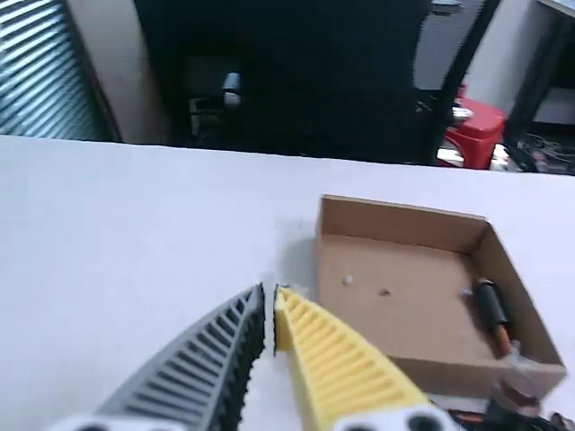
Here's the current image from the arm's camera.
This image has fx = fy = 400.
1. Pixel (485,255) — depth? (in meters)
approx. 0.396 m
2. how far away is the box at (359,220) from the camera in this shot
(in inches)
approx. 16.0 in
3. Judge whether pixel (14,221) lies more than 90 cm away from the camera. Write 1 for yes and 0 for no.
0
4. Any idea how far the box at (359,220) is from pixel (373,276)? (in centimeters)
approx. 5.9 cm
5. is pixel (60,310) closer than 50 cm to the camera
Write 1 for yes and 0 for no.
1
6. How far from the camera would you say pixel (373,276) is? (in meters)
approx. 0.379 m
